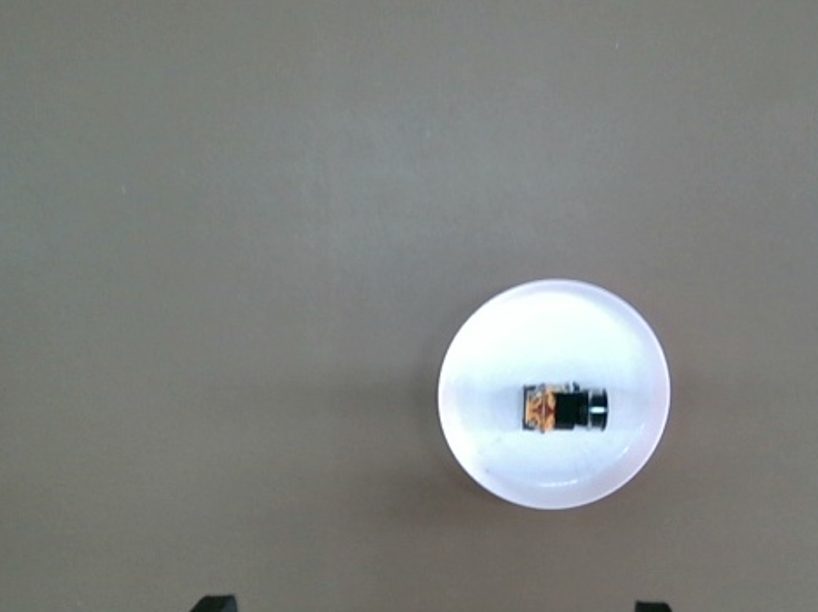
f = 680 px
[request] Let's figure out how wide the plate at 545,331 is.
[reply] 18.7 cm
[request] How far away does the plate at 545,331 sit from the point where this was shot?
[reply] 54.6 cm
